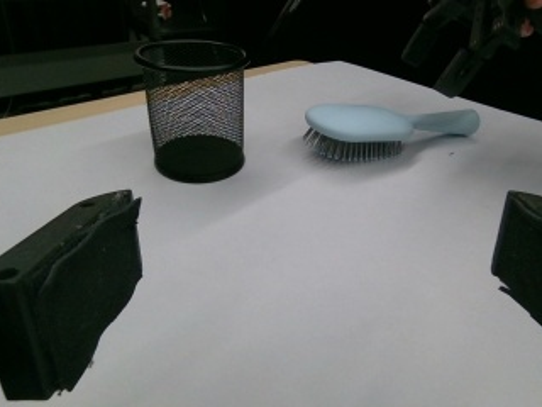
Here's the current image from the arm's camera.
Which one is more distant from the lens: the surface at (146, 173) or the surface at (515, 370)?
surface at (146, 173)
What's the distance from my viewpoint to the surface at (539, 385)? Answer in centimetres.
18.3
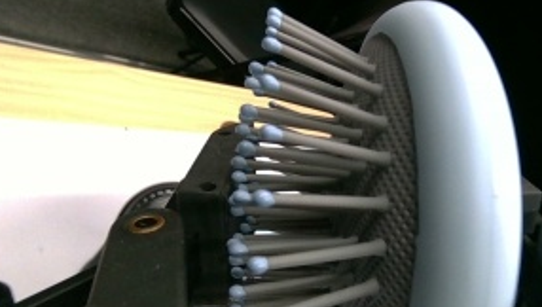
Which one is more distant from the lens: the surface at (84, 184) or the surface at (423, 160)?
surface at (84, 184)
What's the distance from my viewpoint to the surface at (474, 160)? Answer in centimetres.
6.4
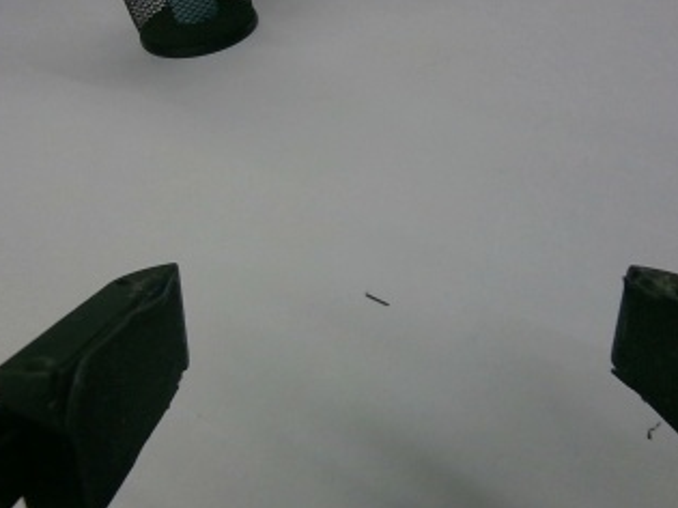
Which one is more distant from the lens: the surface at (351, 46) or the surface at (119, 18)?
surface at (119, 18)
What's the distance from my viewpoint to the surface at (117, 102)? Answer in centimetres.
28.0
